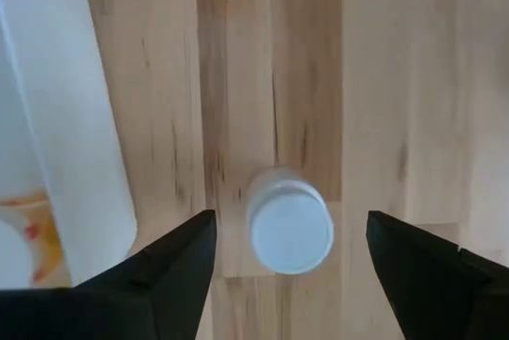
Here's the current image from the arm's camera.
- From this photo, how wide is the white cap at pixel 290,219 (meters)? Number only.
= 0.034
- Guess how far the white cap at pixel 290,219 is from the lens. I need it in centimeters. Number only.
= 12.5
